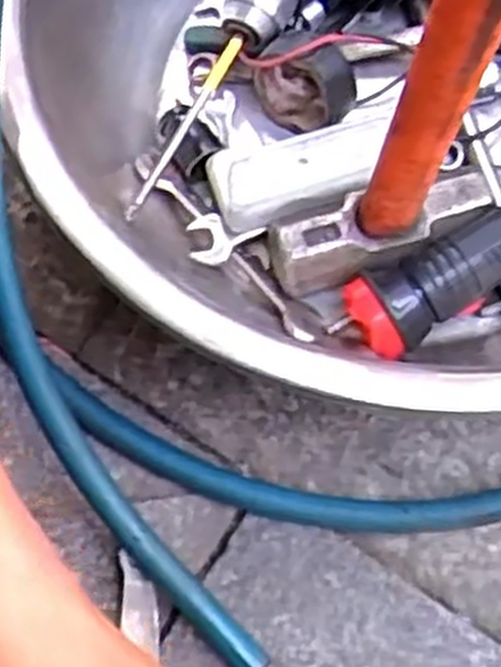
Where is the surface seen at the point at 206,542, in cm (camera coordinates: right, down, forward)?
(-2.2, 10.4, 49.5)

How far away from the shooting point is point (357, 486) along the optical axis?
0.506 m

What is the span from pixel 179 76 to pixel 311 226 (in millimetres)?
149

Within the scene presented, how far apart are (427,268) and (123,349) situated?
0.169 m

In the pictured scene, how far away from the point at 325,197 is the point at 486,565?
0.669 feet

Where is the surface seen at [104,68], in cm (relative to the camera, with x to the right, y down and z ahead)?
(-8.5, -15.5, 55.1)

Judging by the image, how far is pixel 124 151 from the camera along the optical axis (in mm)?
555

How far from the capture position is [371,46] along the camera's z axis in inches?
21.95

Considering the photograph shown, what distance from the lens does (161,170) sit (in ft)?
1.729

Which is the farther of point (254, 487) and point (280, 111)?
point (280, 111)

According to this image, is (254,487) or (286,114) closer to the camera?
(254,487)

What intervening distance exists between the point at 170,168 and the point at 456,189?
15.8 cm

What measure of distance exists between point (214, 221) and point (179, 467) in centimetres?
13.4

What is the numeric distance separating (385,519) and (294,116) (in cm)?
23.6

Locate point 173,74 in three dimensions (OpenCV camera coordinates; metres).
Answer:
(-0.047, -0.159, 0.582)

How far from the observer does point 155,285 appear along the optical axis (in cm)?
40.0

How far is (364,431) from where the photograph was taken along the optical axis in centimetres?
51.2

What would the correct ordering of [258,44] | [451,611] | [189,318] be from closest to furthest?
[189,318]
[451,611]
[258,44]

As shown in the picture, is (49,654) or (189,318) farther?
(189,318)

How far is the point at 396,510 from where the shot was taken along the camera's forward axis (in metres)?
0.482

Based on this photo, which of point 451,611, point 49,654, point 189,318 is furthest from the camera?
point 451,611

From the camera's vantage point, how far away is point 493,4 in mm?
325

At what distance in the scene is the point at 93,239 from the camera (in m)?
0.404
